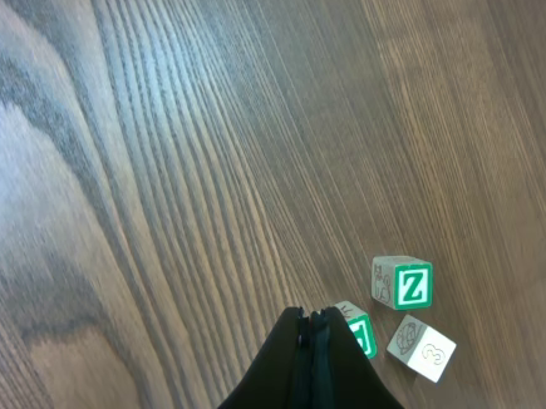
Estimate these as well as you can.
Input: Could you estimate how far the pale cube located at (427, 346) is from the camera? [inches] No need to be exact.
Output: About 11 in from the camera.
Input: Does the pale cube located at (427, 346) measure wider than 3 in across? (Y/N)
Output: N
